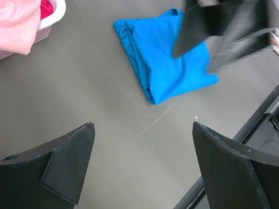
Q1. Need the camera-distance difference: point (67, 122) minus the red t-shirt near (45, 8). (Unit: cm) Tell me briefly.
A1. Point (67, 122) is farther by 7.1 cm.

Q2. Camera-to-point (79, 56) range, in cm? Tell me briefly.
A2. 38.0 cm.

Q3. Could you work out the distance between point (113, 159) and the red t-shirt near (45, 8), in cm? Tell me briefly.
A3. I get 31.0 cm.

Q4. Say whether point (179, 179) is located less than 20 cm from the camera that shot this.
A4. nope

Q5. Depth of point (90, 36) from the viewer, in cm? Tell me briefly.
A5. The depth is 39.4 cm.

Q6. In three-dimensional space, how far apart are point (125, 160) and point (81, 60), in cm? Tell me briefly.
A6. Roughly 24.4 cm.

